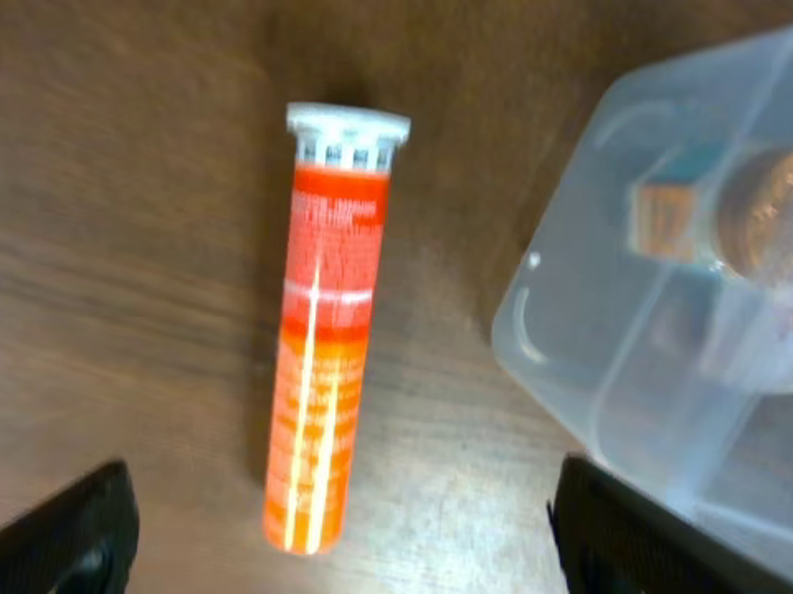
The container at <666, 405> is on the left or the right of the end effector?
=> right
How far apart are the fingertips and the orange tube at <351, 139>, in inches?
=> 3.6
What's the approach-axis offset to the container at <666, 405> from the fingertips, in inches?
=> 4.4
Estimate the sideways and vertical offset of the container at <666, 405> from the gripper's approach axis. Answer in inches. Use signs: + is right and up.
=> 5.3, -2.7
